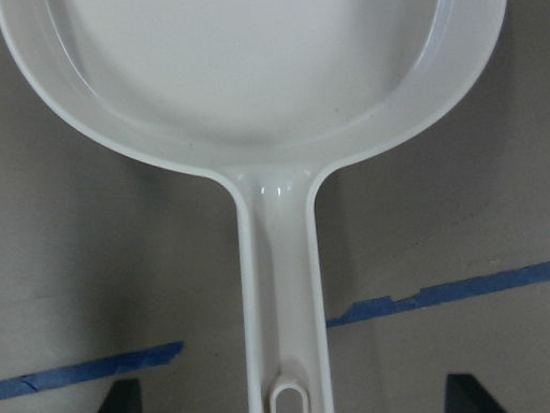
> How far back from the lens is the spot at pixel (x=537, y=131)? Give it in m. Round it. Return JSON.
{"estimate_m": 0.27}
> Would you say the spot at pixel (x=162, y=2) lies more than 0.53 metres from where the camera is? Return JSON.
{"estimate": false}
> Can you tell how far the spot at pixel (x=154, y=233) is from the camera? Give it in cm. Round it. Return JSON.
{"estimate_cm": 25}
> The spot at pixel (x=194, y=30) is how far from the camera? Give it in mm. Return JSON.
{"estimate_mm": 244}
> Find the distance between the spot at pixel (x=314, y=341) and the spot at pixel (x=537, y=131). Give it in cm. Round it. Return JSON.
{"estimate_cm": 18}
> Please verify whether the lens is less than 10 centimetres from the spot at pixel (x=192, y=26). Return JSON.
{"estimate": false}
